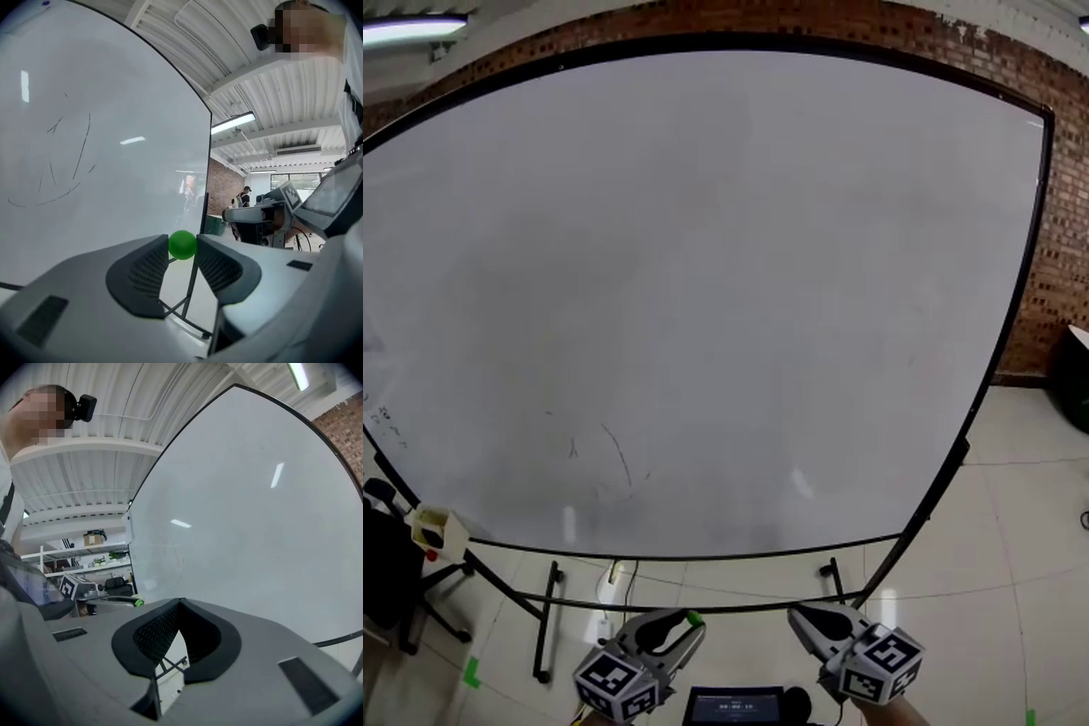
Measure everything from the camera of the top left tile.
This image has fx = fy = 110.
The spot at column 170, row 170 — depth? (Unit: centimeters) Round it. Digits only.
42
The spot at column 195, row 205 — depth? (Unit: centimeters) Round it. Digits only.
56
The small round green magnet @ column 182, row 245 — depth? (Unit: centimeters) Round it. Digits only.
10
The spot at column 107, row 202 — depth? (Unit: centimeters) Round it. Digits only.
24
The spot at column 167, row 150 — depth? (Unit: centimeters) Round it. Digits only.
40
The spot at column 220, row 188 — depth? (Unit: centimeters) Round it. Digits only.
443
